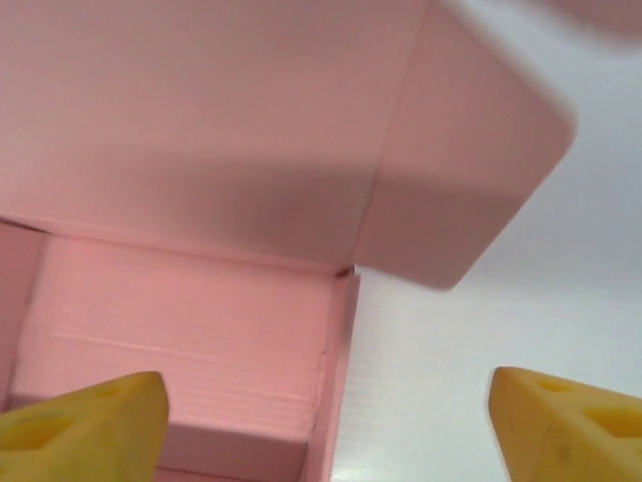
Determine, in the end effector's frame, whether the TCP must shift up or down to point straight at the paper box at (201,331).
down
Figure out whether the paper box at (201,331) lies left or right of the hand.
left
